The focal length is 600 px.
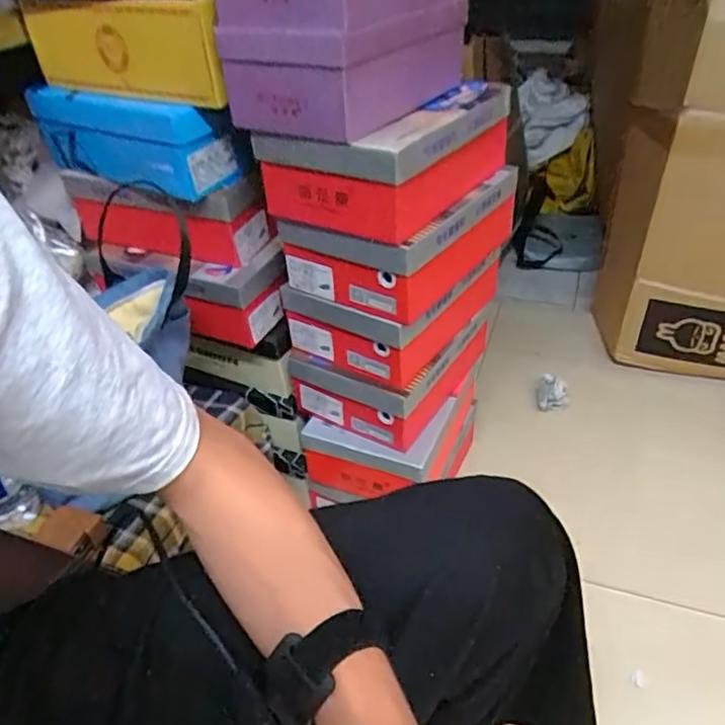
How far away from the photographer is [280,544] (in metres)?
0.332

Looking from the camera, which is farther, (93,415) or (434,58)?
(434,58)

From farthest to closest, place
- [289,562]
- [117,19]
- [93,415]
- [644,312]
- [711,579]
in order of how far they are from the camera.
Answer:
[644,312] > [711,579] > [117,19] > [289,562] > [93,415]

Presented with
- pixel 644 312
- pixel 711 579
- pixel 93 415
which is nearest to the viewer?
pixel 93 415

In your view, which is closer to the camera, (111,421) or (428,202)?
(111,421)

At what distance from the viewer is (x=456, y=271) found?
82.2 cm

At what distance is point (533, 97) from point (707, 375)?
874 mm

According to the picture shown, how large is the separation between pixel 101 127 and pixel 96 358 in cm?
67.9

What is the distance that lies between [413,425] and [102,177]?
582 mm

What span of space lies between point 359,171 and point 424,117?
128 millimetres

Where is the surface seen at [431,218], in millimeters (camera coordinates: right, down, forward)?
(82, -170, 707)

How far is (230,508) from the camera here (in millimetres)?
341

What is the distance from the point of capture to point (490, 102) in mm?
762

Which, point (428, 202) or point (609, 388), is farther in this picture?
point (609, 388)

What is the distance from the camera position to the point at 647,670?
31.97 inches

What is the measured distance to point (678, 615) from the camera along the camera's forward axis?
0.889 m

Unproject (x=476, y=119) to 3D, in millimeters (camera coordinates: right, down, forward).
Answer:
(145, -309, 765)

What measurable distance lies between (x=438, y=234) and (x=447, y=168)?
82 mm

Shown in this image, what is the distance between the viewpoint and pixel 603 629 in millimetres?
840

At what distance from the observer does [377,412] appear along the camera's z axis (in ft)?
2.865

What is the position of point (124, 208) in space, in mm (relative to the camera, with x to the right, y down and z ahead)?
(-357, -231, 898)

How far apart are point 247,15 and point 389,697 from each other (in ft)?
2.174

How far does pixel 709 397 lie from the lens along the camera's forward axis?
47.84 inches
